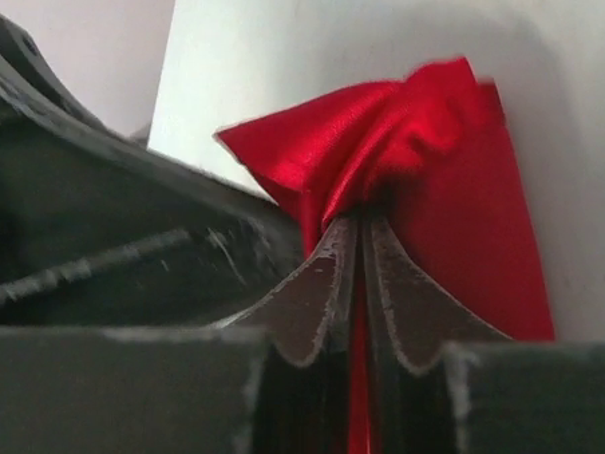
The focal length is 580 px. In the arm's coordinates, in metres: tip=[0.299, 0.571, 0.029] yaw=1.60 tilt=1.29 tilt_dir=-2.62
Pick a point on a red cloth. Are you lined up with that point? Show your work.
Red cloth: pixel (396, 143)
Where the gripper would land, going straight down: (396, 223)
Error right in the image ≈ 0.023 m
Error up in the image ≈ 0.018 m
Image right, in the arm's axes = (cos(yaw), sin(yaw)) = (cos(1.60), sin(1.60)) = (-0.029, 1.000)
Image up, in the arm's axes = (-sin(yaw), cos(yaw)) = (-1.000, -0.029)
Move = error right * image right + error up * image up = 0.023 * (-0.029, 1.000) + 0.018 * (-1.000, -0.029) = (-0.019, 0.022) m
New position = tip + move = (0.299, 0.571) + (-0.019, 0.022) = (0.280, 0.593) m
Length of the move = sqrt((-0.019)^2 + 0.022^2) = 0.029 m
Lined up (within 0.02 m)? 0.029 >= 0.02, so no
